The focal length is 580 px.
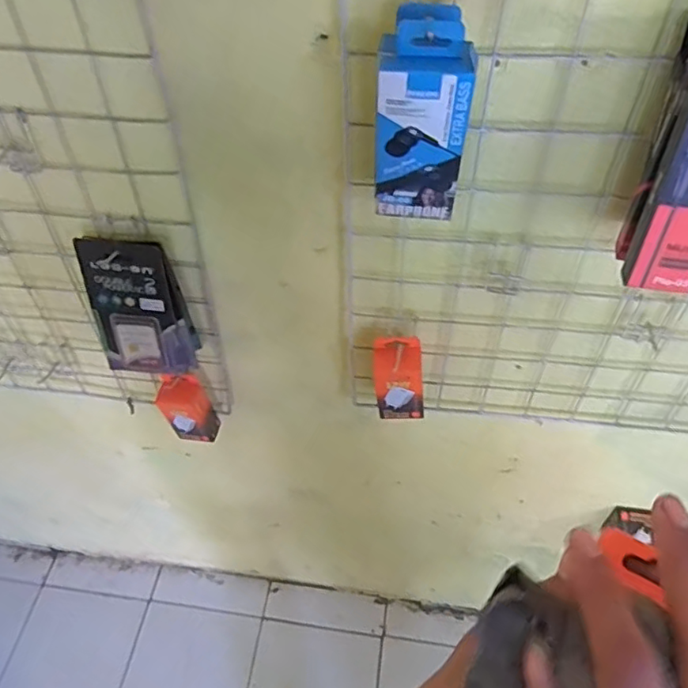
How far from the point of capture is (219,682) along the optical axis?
132.5cm

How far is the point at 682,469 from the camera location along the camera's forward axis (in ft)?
2.67

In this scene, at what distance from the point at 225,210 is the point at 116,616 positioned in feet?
4.03

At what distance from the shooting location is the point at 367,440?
88.1cm

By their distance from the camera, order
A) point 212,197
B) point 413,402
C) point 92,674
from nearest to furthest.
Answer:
point 212,197 < point 413,402 < point 92,674

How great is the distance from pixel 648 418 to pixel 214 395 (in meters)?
0.58

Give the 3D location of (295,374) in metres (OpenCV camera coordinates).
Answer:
(-0.067, 0.042, 0.790)

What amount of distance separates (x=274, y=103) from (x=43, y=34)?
0.698ft

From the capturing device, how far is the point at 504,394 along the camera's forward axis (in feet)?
2.42

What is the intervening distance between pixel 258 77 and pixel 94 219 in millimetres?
248

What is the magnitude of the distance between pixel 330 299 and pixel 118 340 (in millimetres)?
257

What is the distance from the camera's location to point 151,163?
55.6cm

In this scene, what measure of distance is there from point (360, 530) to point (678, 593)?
944 millimetres

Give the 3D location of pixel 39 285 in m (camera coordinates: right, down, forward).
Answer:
(-0.373, -0.072, 0.697)

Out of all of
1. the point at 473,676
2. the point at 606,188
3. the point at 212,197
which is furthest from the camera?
the point at 212,197

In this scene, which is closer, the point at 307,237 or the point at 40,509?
the point at 307,237

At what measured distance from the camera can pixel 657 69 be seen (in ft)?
1.41

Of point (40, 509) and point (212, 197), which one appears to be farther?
point (40, 509)

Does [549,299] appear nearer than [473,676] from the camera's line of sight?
No

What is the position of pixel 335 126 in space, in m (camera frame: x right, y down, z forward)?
(-0.008, -0.190, 0.506)

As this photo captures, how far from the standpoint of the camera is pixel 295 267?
64.0 cm

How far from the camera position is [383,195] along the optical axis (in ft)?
1.57

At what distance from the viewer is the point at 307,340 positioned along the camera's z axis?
0.73m
